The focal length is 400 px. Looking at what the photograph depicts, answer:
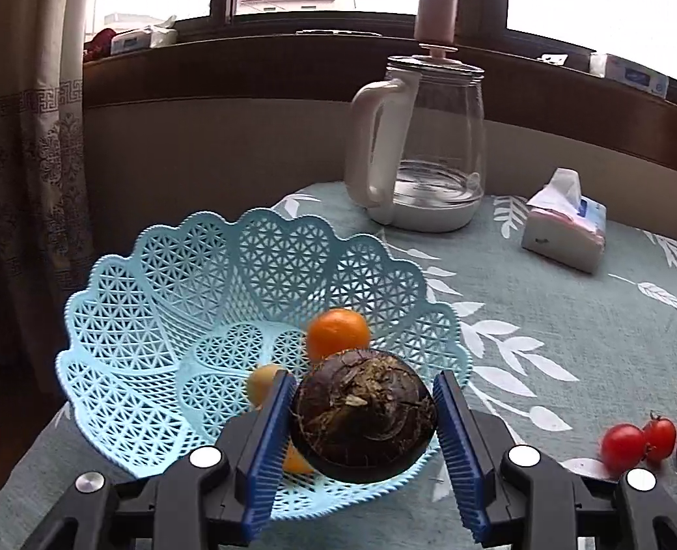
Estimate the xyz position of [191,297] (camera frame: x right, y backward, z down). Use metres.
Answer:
(-0.101, -0.263, 0.015)

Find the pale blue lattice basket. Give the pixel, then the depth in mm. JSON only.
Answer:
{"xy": [158, 311], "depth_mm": 243}

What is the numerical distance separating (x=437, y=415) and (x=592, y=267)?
36.3 cm

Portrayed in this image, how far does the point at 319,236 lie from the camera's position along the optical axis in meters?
0.29

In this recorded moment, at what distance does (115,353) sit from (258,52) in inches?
23.63

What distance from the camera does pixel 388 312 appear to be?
0.26m

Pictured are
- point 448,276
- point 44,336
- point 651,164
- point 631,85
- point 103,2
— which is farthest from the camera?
point 44,336

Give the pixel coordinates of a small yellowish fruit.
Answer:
(262, 384)

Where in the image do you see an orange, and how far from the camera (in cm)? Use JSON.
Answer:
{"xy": [338, 332], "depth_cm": 22.7}

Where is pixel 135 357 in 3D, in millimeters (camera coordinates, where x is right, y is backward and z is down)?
(-120, -210, 48)

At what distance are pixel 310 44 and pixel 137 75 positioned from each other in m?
0.39

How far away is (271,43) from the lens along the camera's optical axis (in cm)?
60.2

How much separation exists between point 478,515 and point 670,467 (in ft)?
0.75

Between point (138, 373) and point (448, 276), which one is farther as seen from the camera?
point (448, 276)

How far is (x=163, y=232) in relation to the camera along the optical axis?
0.25 meters

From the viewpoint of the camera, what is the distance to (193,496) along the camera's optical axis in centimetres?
6.6

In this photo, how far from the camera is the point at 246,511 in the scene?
0.07 meters

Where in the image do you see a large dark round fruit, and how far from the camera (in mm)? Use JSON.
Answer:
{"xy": [363, 416], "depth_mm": 99}

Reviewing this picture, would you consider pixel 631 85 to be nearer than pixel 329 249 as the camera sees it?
No

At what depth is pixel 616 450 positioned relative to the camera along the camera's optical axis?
0.17m

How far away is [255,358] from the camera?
24.5cm
